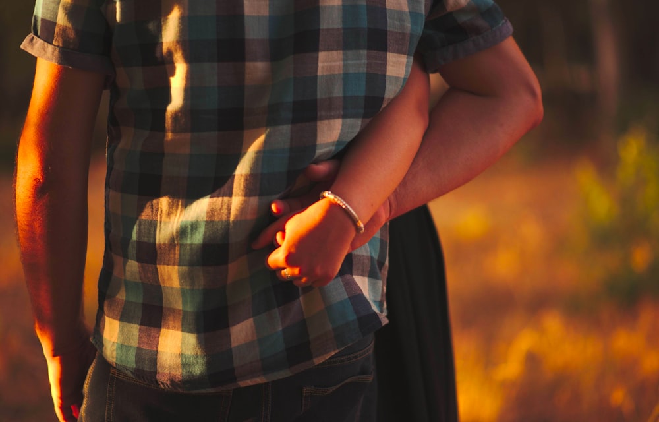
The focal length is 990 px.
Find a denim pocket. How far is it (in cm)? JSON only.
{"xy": [341, 387], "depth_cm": 121.8}
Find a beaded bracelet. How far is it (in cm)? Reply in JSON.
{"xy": [345, 208], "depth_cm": 112.0}
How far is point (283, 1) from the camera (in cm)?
112.0
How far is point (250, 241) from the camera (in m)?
1.134
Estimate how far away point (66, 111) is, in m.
1.159
